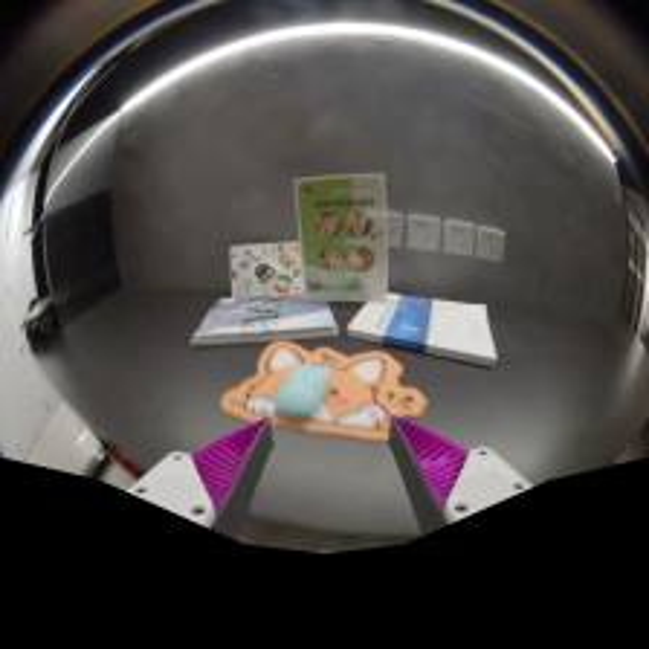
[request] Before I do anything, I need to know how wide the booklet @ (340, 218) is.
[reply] 0.200 meters
